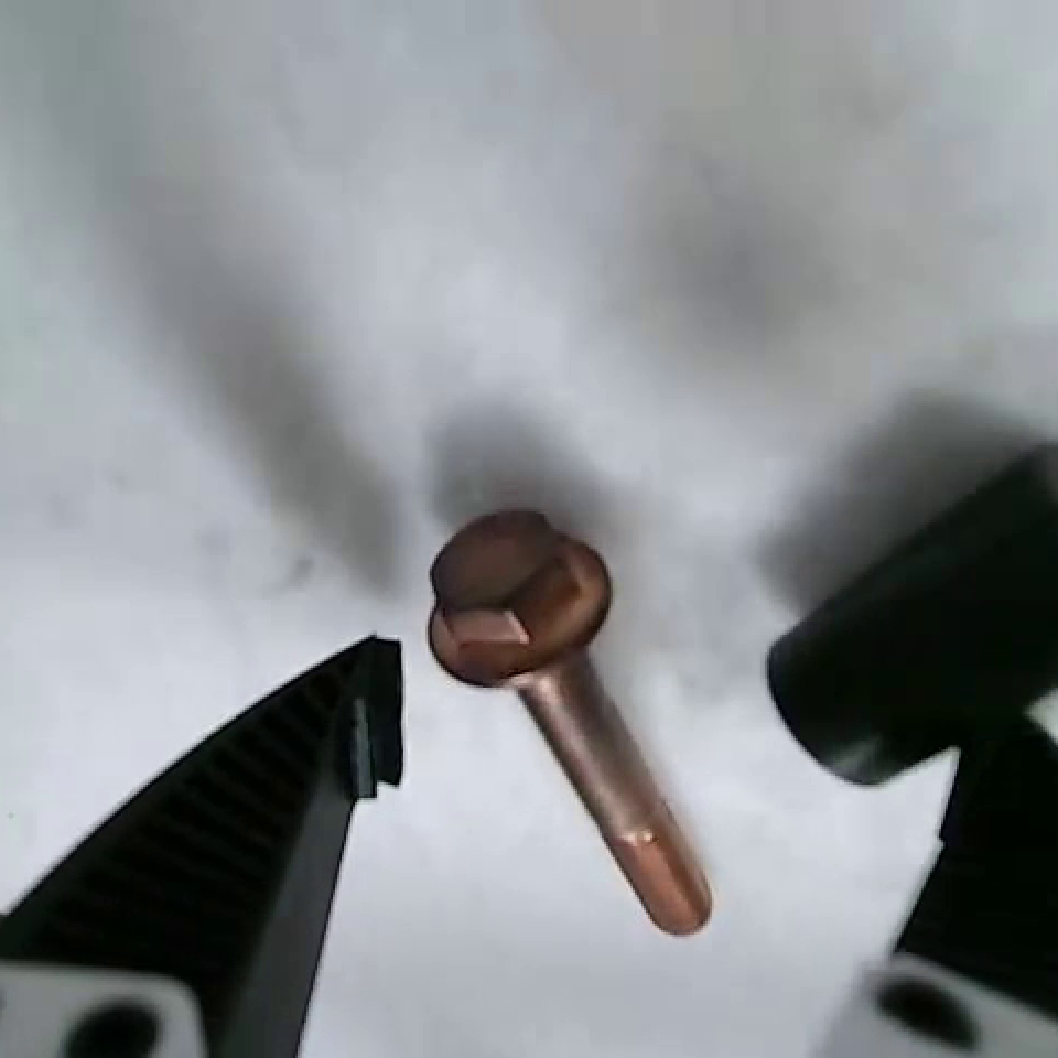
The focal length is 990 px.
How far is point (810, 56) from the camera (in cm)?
7.6
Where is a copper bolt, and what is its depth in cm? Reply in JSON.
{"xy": [519, 607], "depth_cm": 10.4}
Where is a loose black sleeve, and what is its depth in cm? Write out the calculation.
Pixel: (966, 616)
Edges: (908, 536), (1030, 703)
Span in the image = √((1030 − 908)² + (703 − 536)²) = 207 px
Actual span ≈ 1.8 cm
Depth = focal length × actual span / span in the image = 990 × 1.8 / 207 = 8.6 cm
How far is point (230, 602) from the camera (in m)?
0.134
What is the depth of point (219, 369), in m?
0.110
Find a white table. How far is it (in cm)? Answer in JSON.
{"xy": [76, 329], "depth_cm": 11.2}
